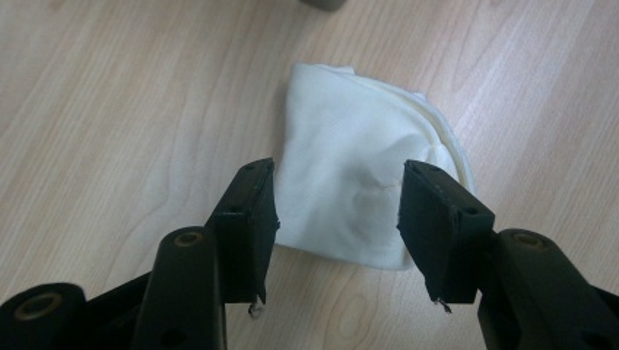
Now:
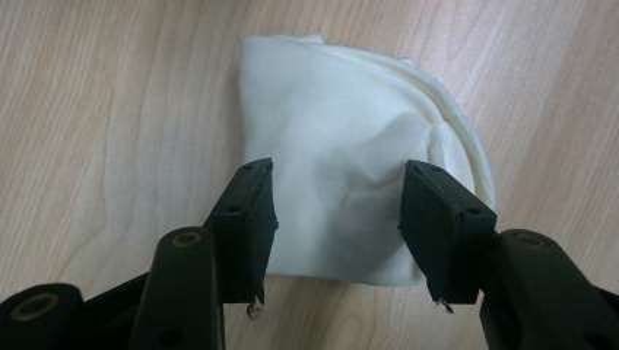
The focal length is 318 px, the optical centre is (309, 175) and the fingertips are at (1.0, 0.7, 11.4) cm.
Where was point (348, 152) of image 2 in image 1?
[362, 159]
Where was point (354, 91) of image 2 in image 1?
[373, 112]
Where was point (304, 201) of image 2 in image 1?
[324, 194]
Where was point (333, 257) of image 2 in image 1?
[347, 240]
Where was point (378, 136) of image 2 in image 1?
[387, 149]
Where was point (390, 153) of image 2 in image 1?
[395, 163]
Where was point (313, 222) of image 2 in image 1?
[329, 211]
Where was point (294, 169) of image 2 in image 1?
[319, 168]
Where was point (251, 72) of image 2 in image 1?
[297, 90]
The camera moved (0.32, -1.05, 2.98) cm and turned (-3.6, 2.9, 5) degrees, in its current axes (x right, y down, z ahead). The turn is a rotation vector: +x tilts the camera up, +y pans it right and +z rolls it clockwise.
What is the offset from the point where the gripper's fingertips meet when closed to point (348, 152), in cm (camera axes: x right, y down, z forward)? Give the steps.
Match in image 1: (362, 159)
Lens distortion: small
Corrected for the turn = (362, 159) rotated by (3.6, -2.9, -5) degrees = (343, 135)
Disparity in y = 135 - 152 = -17 px
Pixels from centre = 135 - 175 = -40 px
Depth = (focal length * move down - pixels from centre * move ahead) / disparity = (318 * (-1.05) - (-40) * 2.98) / (-17) = (-333.9 - (-119.2)) / (-17) = -214.7 / (-17) = 12.6 cm
Right of the camera = (x - centre x) * depth / focal length = (348 - 309) * 12.6 / 318 = 1.5 cm
Down from the camera = (y - centre y) * depth / focal length = (152 - 175) * 12.6 / 318 = -0.9 cm
Offset = (right, down, depth) - fingertips = (1.5, -0.9, 12.6) - (1.0, 0.7, 11.4) = (0.5, -1.6, 1.2) cm
Between the fingers? no
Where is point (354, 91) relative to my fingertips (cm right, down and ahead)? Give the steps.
Match in image 1: (373, 112)
Lens distortion: small
Corrected for the turn = (373, 112) rotated by (3.6, -2.9, -5) degrees = (351, 87)
Disparity in y = 87 - 91 = -4 px, too small to triangulate
Depth ≈ 11.7 cm
Right of the camera = (x - centre x) * depth / focal length = (354 - 309) * 11.7 / 318 = 1.7 cm
Down from the camera = (y - centre y) * depth / focal length = (91 - 175) * 11.7 / 318 = -3.1 cm
Offset = (right, down, depth) - fingertips = (1.7, -3.1, 11.7) - (1.0, 0.7, 11.4) = (0.7, -3.8, 0.3) cm
Between the fingers? no
